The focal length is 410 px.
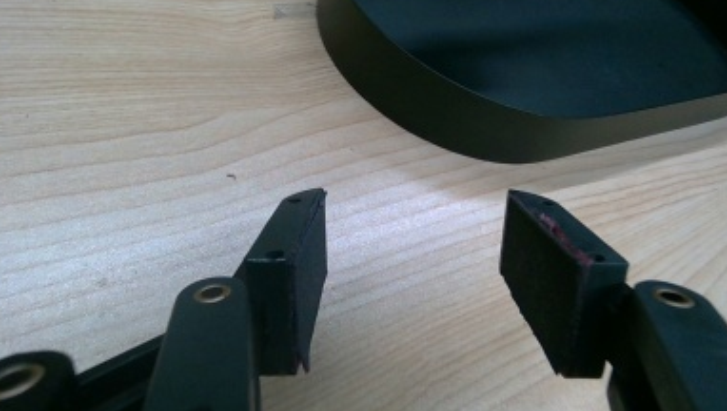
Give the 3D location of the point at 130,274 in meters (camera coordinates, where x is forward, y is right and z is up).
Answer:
(0.112, -0.063, -0.019)

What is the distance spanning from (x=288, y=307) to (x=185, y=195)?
0.071 meters

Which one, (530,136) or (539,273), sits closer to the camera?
(539,273)

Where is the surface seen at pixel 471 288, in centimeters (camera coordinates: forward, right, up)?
(13.7, 3.6, -2.8)

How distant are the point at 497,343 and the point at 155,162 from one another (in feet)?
0.399

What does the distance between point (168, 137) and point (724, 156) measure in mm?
273

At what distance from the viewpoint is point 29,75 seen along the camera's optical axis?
134 millimetres

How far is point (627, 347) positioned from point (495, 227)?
88mm

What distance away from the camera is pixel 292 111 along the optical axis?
15.5 centimetres

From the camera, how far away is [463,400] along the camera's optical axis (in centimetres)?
11.8

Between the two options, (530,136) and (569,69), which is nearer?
(530,136)

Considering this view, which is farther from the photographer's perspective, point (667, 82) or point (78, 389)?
point (667, 82)

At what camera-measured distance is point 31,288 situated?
10.5 cm

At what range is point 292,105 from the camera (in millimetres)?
156

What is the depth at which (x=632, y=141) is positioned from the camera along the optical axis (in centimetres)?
20.1

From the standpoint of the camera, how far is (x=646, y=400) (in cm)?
6.0

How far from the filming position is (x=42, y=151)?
123 mm

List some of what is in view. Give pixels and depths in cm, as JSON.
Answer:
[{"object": "tray", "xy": [465, 115], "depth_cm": 14.9}]
